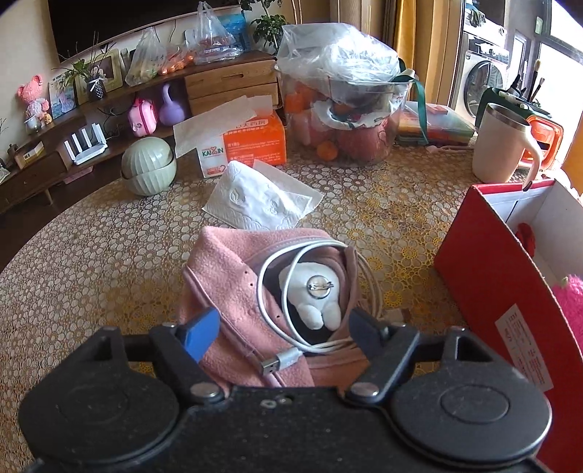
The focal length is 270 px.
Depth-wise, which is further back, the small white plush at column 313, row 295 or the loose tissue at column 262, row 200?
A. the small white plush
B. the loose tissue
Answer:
B.
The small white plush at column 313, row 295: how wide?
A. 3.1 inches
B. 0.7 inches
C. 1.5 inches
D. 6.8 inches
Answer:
C.
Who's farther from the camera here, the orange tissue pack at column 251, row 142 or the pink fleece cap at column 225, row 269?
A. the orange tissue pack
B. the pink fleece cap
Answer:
A.
